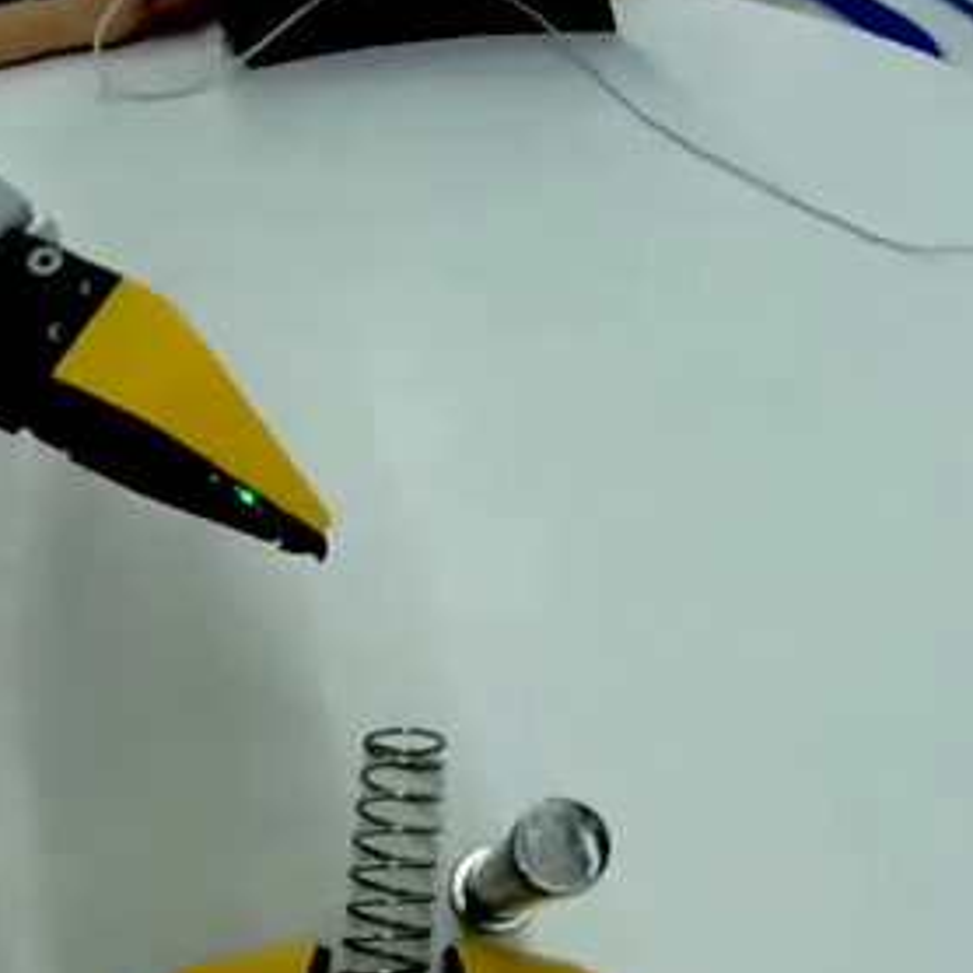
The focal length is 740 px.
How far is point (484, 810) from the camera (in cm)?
13.5
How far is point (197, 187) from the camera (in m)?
0.237
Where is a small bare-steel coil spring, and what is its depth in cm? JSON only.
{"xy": [400, 757], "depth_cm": 13.8}
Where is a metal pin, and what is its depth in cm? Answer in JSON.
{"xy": [551, 855], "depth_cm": 7.6}
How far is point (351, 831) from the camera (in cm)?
13.3
